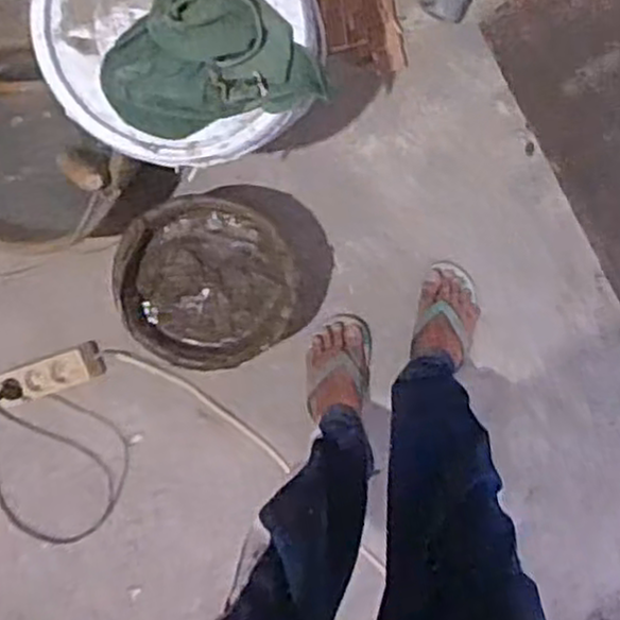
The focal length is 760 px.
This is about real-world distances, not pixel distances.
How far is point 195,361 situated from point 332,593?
44.9cm

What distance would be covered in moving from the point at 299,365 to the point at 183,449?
0.819 feet

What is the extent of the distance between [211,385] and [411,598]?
2.345 ft

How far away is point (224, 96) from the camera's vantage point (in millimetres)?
905

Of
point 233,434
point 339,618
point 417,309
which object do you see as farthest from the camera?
point 233,434

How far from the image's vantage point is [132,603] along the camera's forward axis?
1.53 meters

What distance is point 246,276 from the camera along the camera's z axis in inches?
48.69

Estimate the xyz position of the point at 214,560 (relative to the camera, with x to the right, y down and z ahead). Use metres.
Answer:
(-0.150, 0.441, 1.507)

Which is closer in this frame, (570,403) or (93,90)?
(93,90)

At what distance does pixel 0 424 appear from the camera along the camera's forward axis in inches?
57.59

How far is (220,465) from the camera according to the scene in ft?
4.82

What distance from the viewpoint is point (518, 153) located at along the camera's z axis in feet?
4.00

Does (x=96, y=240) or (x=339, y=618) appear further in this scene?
(x=96, y=240)

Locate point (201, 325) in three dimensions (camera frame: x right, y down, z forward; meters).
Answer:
(-0.154, 0.017, 1.250)

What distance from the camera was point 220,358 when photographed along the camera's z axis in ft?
4.17

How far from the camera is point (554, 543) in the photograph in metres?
1.42

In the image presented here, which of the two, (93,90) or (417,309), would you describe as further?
(417,309)

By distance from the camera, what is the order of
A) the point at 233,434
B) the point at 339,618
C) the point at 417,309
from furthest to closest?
the point at 233,434, the point at 417,309, the point at 339,618

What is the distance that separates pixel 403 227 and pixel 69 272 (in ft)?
1.77

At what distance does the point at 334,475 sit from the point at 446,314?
0.32 metres

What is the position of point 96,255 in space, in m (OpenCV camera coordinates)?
(-0.329, -0.098, 1.343)

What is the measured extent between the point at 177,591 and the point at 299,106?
97.6 centimetres

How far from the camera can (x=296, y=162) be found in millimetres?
1296
